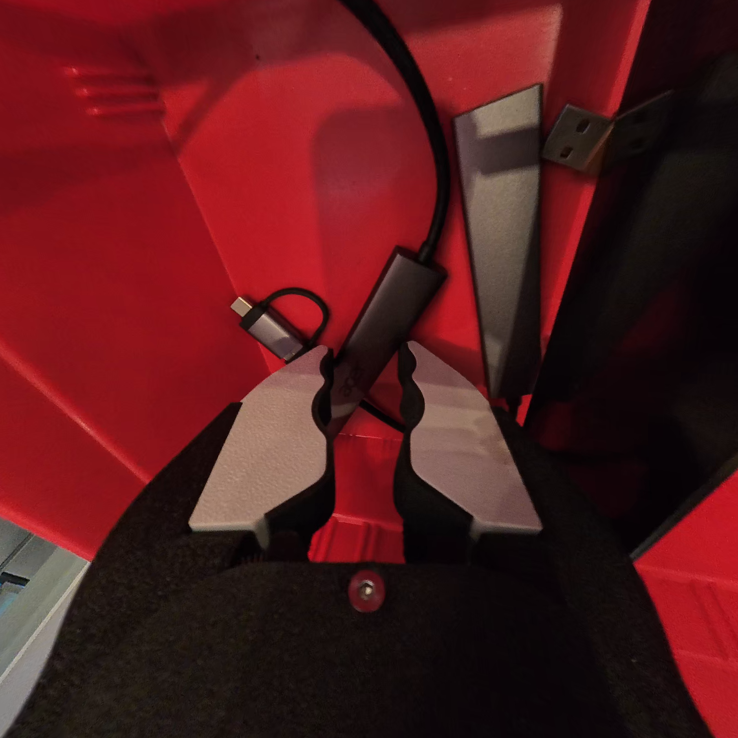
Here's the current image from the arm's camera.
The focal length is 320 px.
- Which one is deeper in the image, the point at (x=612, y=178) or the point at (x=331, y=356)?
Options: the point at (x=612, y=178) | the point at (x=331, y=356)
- the point at (x=331, y=356)
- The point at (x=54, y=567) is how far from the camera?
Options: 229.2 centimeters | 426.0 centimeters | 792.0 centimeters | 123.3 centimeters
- 229.2 centimeters
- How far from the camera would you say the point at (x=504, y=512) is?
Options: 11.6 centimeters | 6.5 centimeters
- 6.5 centimeters
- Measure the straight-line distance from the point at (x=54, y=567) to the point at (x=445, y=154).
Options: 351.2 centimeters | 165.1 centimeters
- 351.2 centimeters
